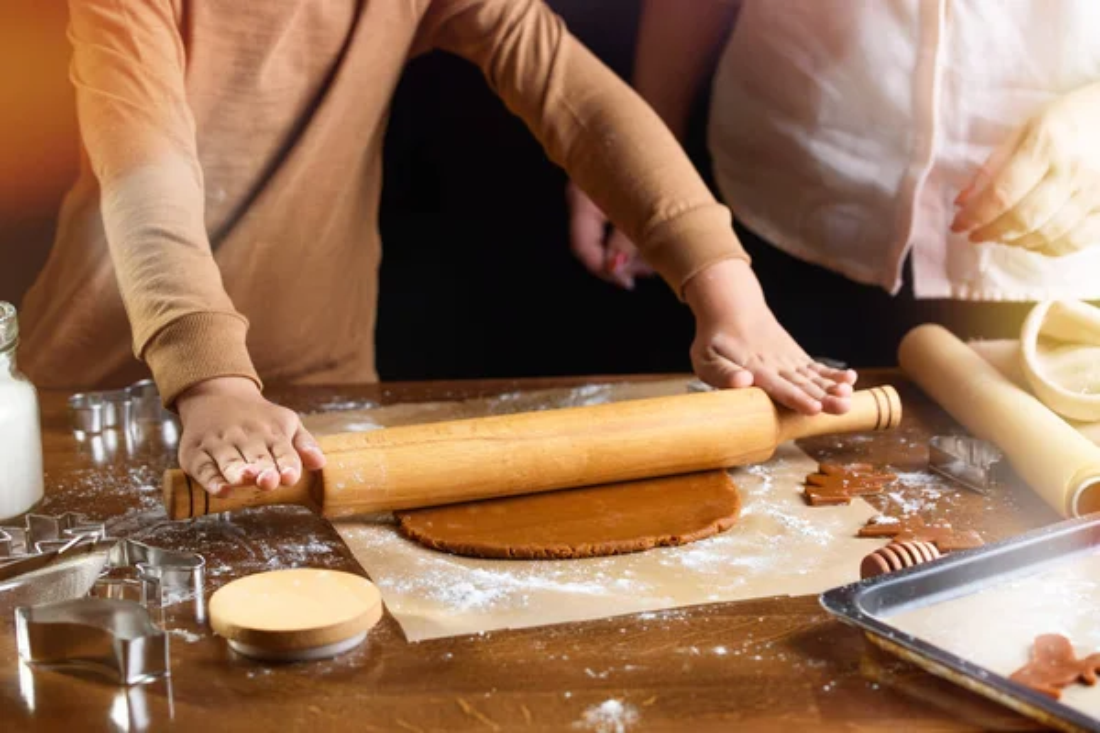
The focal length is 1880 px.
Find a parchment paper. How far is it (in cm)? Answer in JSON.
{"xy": [604, 583], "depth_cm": 97.7}
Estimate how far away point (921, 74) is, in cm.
142.8
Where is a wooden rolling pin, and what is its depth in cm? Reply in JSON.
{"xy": [543, 453], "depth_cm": 107.9}
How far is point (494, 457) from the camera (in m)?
1.069
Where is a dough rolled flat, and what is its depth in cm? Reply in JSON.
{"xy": [580, 519], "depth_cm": 105.8}
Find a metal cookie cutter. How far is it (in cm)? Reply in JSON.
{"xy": [94, 638], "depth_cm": 87.6}
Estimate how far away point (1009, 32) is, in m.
1.390
